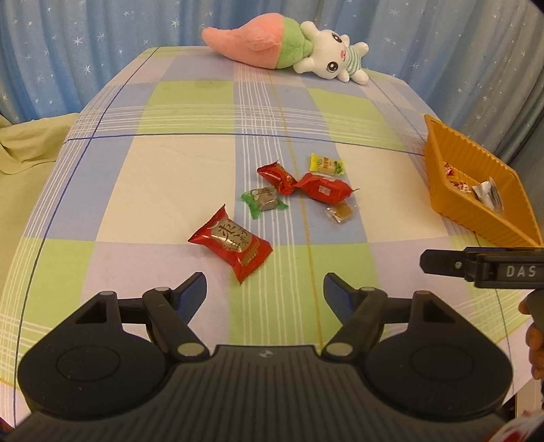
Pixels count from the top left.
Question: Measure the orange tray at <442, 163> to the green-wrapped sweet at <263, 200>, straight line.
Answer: 250 mm.

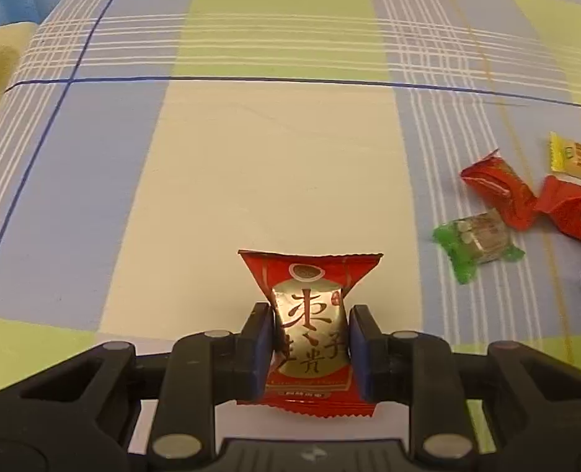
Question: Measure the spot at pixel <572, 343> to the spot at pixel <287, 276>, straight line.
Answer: 152 mm.

